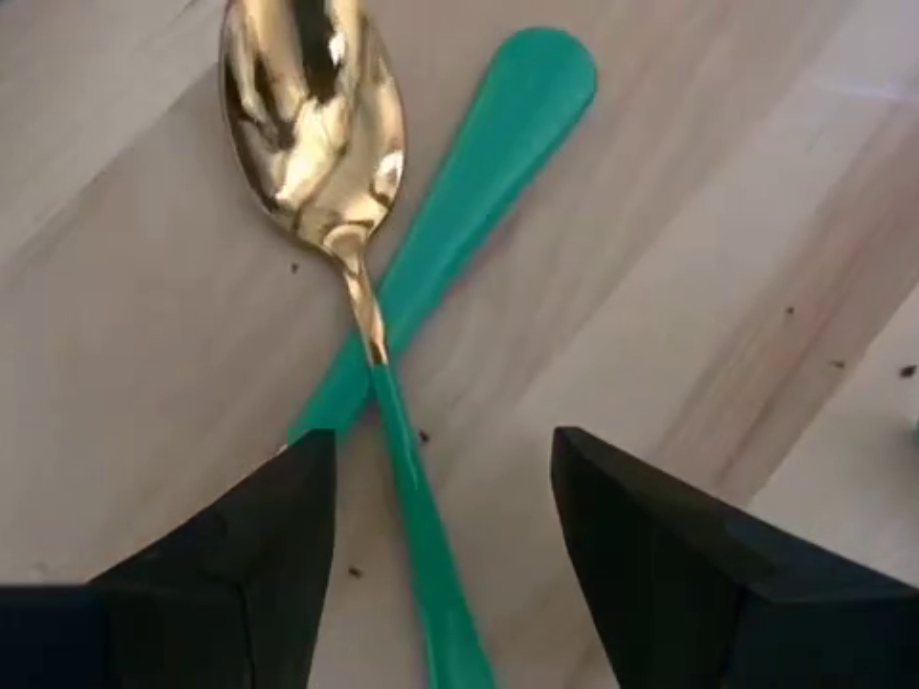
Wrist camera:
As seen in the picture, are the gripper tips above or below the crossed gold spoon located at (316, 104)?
Below.
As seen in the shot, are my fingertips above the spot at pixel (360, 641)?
Yes.
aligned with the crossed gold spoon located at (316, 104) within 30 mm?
No.
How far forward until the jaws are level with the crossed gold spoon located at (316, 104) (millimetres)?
26
